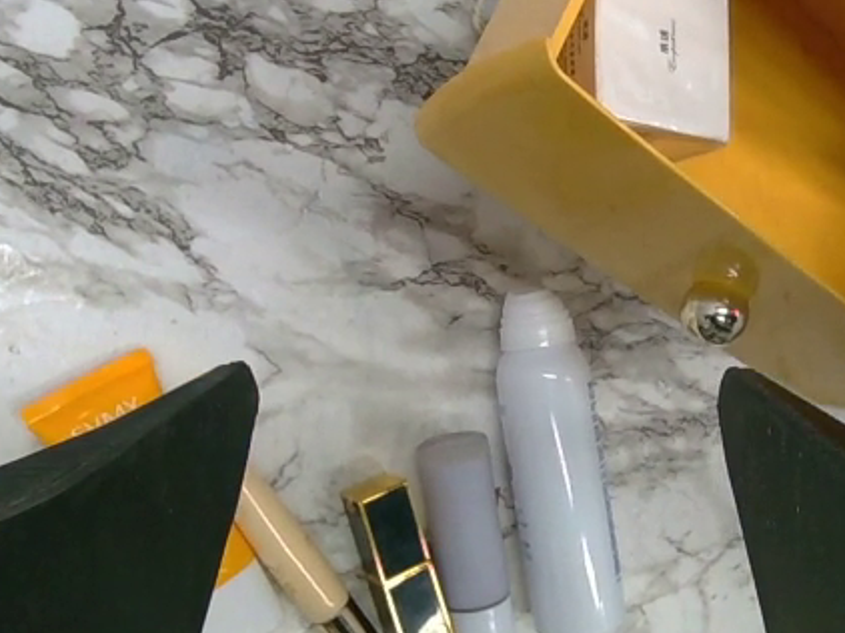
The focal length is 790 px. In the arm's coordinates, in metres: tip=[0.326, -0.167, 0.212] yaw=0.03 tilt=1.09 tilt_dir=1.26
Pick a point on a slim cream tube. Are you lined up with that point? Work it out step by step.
Slim cream tube: pixel (289, 555)
Going straight down, the gripper lands at: (242, 381)
Error right in the picture ≈ 0.016 m
Error up in the picture ≈ -0.068 m
Picture right, in the arm's axes = (cos(yaw), sin(yaw)) = (cos(0.03), sin(0.03)) = (1.000, 0.030)
Picture up, in the arm's axes = (-sin(yaw), cos(yaw)) = (-0.030, 1.000)
Move = error right × picture right + error up × picture up = 0.016 × (1.000, 0.030) + (-0.068) × (-0.030, 1.000) = (0.018, -0.068) m
Goal = tip + move = (0.326, -0.167) + (0.018, -0.068) = (0.344, -0.235) m
Distance to move = √(0.018² + (-0.068)²) = 0.070 m
Lined up (within 0.02 m)? 0.070 ≥ 0.02, so no
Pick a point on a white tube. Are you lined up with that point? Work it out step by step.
White tube: pixel (543, 375)
Going straight down, the gripper lands at: (242, 381)
Error right in the picture ≈ 0.121 m
Error up in the picture ≈ 0.002 m
Picture right, in the arm's axes = (cos(yaw), sin(yaw)) = (cos(0.03), sin(0.03)) = (1.000, 0.030)
Picture up, in the arm's axes = (-sin(yaw), cos(yaw)) = (-0.030, 1.000)
Move = error right × picture right + error up × picture up = 0.121 × (1.000, 0.030) + 0.002 × (-0.030, 1.000) = (0.121, 0.006) m
Goal = tip + move = (0.326, -0.167) + (0.121, 0.006) = (0.447, -0.161) m
Distance to move = √(0.121² + 0.006²) = 0.121 m
Lined up (within 0.02 m)? 0.121 ≥ 0.02, so no
